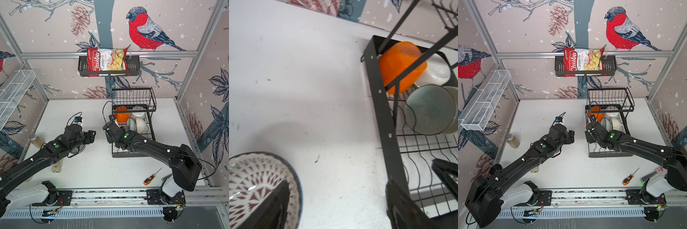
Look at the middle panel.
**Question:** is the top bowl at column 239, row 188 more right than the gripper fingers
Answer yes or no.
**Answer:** No

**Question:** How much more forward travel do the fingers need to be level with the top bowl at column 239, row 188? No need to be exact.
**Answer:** Around 5 centimetres

